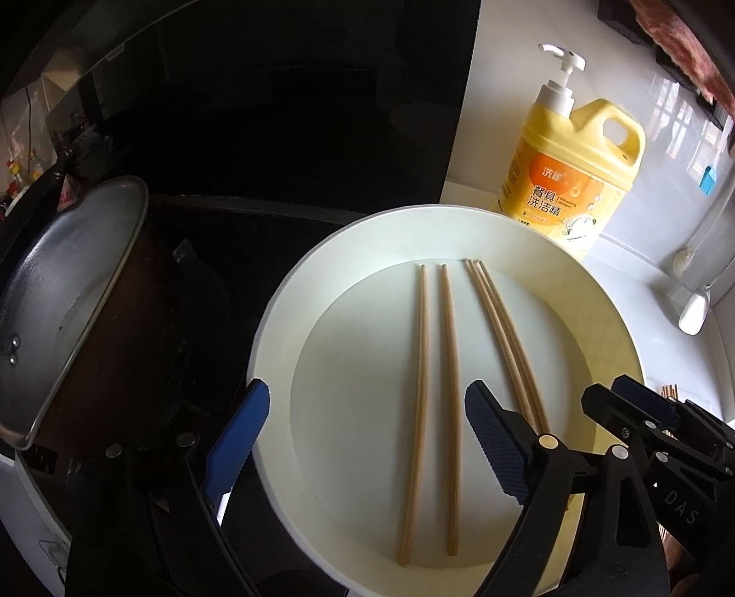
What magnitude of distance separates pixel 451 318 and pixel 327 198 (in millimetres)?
193

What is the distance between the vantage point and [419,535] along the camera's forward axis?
13.3cm

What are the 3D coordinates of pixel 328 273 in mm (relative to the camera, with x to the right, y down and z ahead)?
(-29, -25, 202)

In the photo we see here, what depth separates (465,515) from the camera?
0.14 meters

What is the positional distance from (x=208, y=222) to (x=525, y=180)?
0.37 m

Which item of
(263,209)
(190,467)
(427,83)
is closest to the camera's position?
(190,467)

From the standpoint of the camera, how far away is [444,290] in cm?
23.7

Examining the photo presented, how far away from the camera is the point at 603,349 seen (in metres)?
0.18

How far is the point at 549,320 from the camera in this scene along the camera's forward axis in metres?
0.23

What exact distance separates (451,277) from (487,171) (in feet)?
0.57

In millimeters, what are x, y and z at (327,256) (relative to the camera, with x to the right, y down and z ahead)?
(-28, -35, 191)

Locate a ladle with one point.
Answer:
(694, 312)

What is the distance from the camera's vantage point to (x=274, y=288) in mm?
257

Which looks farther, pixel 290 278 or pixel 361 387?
pixel 361 387

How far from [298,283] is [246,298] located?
102 mm

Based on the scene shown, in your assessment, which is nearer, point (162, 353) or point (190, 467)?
point (190, 467)

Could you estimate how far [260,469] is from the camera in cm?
10.6

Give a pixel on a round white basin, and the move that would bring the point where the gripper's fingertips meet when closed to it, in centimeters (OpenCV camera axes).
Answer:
(276, 331), offset (-5.4, -2.1, 2.9)

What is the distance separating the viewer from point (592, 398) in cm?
10.9

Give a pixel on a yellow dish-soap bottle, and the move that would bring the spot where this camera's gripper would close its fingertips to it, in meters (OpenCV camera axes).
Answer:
(570, 179), offset (0.190, -0.155, 0.064)

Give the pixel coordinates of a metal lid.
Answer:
(60, 322)
